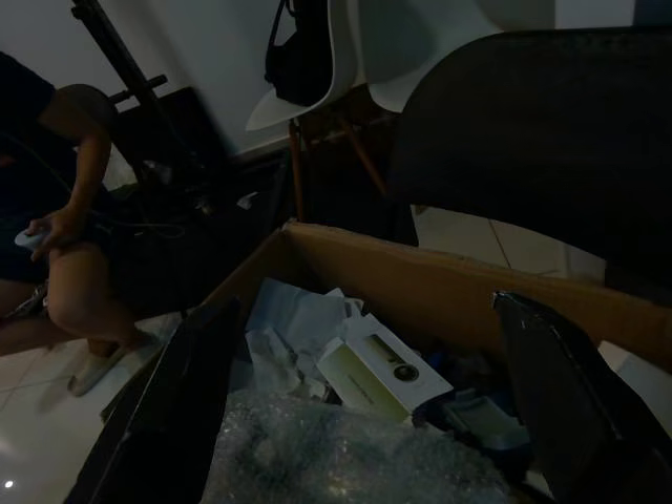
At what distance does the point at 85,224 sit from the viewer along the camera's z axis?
3.547ft

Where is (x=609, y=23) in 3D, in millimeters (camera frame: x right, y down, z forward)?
(225, -181, 354)

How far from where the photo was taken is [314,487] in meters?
0.283

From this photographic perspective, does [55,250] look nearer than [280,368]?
No

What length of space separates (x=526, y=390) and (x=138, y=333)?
1.430 meters

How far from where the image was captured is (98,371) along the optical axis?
134.1 centimetres

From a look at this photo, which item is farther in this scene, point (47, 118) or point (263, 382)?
point (47, 118)

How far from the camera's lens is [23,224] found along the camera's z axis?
112.1 cm

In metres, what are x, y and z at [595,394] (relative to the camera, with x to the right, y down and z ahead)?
(0.042, 0.024, 0.070)

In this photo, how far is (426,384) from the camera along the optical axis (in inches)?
16.25

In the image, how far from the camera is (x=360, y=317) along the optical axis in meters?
0.513

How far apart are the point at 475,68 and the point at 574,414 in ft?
1.327

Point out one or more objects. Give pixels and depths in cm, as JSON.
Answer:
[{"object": "white carton", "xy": [383, 370], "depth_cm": 43.9}, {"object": "person", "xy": [63, 210], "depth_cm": 103.6}]

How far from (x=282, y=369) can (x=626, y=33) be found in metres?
0.439

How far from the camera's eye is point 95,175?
1.095m

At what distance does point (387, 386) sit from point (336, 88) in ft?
3.230

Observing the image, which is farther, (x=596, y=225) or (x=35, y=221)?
(x=35, y=221)

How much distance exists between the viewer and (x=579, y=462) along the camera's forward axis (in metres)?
0.071
